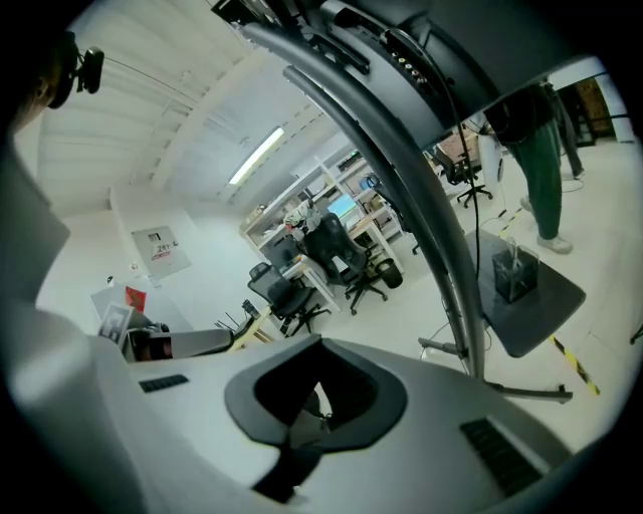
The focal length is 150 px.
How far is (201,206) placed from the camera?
236.7 centimetres

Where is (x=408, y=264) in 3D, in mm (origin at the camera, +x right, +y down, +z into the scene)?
(1067, 110, 1710)

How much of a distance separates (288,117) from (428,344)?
3568 mm

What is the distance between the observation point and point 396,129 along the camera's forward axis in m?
0.164

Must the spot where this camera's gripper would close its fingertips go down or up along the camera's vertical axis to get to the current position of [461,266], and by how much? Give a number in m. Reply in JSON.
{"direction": "up", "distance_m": 0.034}

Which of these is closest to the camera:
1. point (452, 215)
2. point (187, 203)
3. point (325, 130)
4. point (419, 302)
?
point (452, 215)

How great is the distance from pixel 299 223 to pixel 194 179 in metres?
2.366

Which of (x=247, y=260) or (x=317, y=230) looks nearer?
(x=317, y=230)

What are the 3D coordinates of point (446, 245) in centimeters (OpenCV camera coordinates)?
(21.3, -1.7, 21.5)

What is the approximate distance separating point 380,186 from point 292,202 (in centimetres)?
181.4

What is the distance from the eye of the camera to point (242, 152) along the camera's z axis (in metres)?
2.259

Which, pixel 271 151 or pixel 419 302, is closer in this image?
pixel 419 302

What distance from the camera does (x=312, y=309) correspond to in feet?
7.256

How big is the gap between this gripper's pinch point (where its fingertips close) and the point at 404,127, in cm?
27.1

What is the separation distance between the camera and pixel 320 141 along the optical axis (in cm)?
281.8

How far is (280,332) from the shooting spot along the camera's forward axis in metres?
2.005

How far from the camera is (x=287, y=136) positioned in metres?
2.596

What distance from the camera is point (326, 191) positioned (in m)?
2.403

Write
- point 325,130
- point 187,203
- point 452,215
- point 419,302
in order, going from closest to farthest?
point 452,215 → point 419,302 → point 187,203 → point 325,130

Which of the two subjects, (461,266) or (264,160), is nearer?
(461,266)

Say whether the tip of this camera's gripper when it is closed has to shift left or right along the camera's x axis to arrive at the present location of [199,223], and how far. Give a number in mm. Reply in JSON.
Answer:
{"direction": "left", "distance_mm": 2031}

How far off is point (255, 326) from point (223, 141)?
2.625 metres

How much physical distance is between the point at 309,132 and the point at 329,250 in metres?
2.854

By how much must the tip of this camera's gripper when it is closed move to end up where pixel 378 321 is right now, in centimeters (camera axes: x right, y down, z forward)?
(53.9, 56.9, 120.0)

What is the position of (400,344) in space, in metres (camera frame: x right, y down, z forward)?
(0.579, 0.657, 0.945)

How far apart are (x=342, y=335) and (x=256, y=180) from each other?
11.536ft

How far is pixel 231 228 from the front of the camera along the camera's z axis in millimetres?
2816
